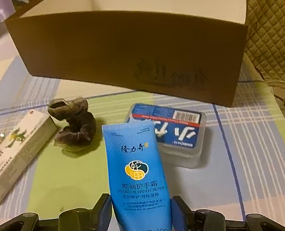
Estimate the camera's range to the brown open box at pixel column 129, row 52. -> approximately 29.7 centimetres
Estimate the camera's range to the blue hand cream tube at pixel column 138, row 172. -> approximately 12.9 centimetres
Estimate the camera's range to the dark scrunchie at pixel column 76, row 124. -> approximately 28.4 centimetres
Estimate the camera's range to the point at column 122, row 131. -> approximately 14.2 centimetres
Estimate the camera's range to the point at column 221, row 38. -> approximately 23.3 centimetres
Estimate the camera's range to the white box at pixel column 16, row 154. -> approximately 25.7 centimetres
